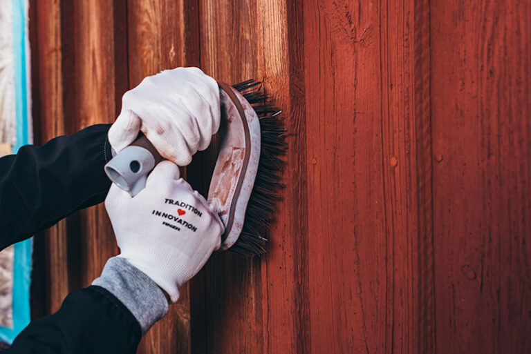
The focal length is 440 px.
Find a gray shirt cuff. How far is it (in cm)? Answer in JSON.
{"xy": [134, 291], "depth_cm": 44.5}
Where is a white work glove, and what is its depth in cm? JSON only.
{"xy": [164, 228], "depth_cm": 47.3}
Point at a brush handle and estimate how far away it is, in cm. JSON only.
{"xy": [133, 165], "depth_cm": 47.2}
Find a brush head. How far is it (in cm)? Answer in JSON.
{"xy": [248, 167], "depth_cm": 53.5}
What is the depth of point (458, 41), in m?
0.431
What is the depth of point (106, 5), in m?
0.729
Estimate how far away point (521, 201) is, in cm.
40.0
